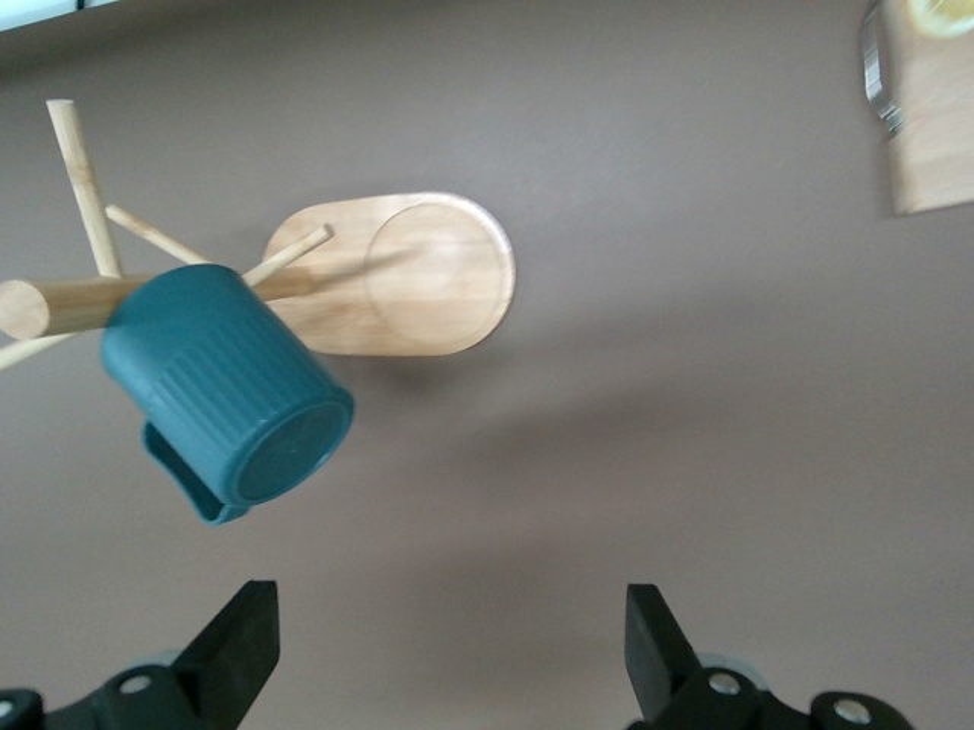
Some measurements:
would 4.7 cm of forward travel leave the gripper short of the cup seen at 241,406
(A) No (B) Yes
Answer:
(B) Yes
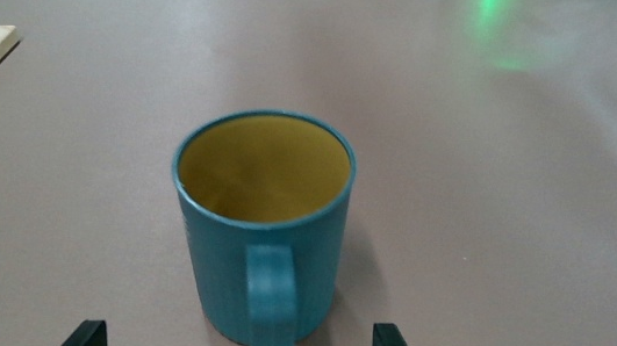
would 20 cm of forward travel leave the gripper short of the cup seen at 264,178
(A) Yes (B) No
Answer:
(B) No
